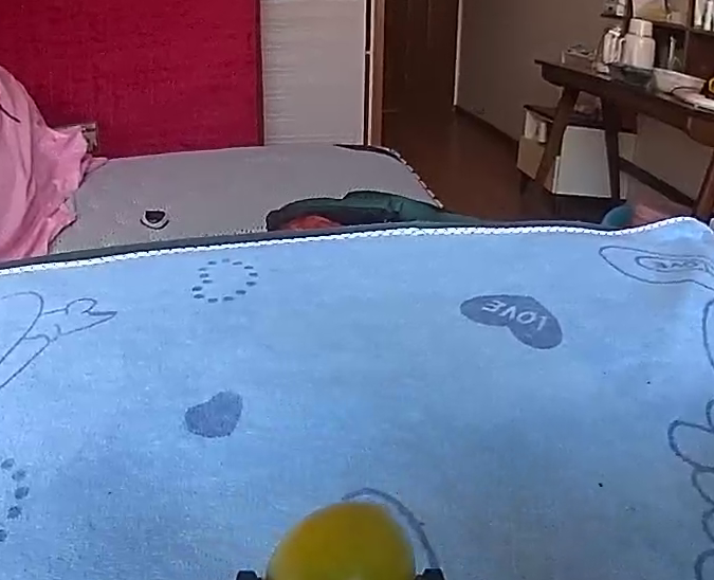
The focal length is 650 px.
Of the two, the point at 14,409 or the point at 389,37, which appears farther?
the point at 389,37

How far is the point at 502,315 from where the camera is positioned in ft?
1.481

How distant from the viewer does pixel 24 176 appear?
1615 mm

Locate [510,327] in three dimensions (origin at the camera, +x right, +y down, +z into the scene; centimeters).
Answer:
(10.3, 2.3, 43.3)

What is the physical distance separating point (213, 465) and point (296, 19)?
10.888 feet

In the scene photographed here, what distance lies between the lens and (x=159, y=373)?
0.367 m

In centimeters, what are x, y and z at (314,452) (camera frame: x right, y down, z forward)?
(-2.1, 8.0, 31.7)

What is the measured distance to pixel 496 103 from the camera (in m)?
4.599

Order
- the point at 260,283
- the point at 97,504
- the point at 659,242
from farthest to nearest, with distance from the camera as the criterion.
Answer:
the point at 659,242 → the point at 260,283 → the point at 97,504

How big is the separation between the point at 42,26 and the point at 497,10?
123.54 inches

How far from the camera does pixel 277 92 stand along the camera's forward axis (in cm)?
332.6

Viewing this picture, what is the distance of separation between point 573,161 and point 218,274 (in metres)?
2.716

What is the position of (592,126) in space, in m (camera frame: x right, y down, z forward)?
(1.085, -0.798, 2.852)

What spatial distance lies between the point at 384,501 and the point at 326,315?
0.174 m

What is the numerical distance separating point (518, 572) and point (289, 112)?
10.931 ft

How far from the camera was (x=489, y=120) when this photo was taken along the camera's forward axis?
4785 millimetres

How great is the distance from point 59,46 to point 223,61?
0.802 m

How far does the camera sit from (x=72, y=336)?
1.308 ft

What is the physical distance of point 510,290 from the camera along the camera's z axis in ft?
1.592

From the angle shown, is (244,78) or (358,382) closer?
(358,382)

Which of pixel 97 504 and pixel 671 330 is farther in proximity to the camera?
pixel 671 330

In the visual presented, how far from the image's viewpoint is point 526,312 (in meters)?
0.455

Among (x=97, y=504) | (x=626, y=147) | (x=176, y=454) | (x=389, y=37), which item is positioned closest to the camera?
(x=97, y=504)
